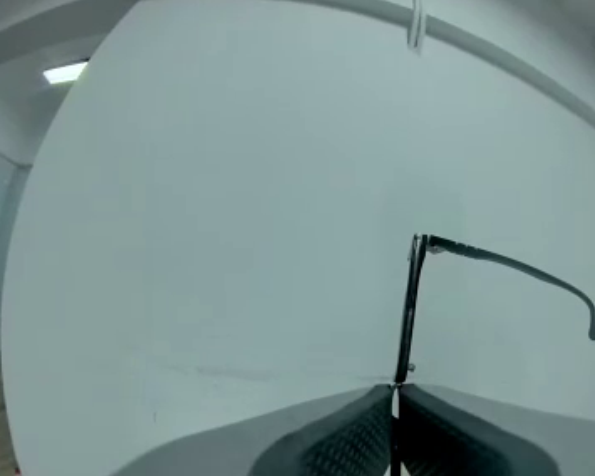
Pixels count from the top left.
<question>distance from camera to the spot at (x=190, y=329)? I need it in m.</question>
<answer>The spot at (x=190, y=329) sits about 0.501 m away.</answer>
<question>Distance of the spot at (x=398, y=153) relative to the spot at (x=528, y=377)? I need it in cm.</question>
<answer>Approximately 70.4 cm.</answer>
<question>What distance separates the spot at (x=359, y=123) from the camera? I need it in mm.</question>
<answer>The depth is 604 mm.</answer>
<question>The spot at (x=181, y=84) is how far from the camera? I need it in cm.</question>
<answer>The camera is 65.1 cm from the spot at (x=181, y=84).</answer>
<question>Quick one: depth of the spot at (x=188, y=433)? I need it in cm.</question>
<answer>About 44.9 cm from the camera.</answer>
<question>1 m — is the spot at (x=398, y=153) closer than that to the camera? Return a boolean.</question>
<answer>true</answer>
